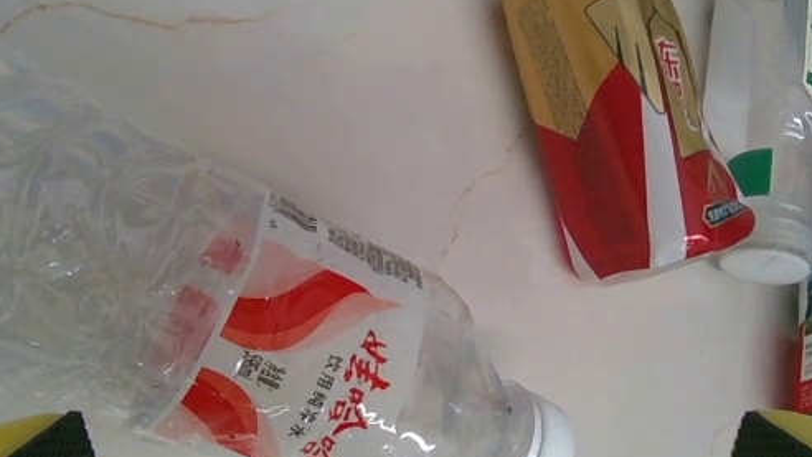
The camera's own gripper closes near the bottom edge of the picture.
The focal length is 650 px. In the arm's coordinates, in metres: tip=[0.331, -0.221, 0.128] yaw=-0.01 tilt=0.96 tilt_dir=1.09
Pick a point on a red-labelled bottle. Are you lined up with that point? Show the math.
Red-labelled bottle: pixel (314, 370)
Going straight down, the gripper lands at: (264, 449)
Gap right in the image ~ 0.007 m
Gap up in the image ~ 0.016 m
Image right, in the arm's axes = (cos(yaw), sin(yaw)) = (cos(-0.01), sin(-0.01)) = (1.000, -0.010)
Image up, in the arm's axes = (-sin(yaw), cos(yaw)) = (0.010, 1.000)
Move = gap right * image right + gap up * image up = 0.007 * (1.000, -0.010) + 0.016 * (0.010, 1.000) = (0.007, 0.016) m
Goal = tip + move = (0.331, -0.221) + (0.007, 0.016) = (0.338, -0.205) m
Length of the move = sqrt(0.007**2 + 0.016**2) = 0.017 m
Lined up (within 0.02 m)? 0.017 < 0.02, so yes
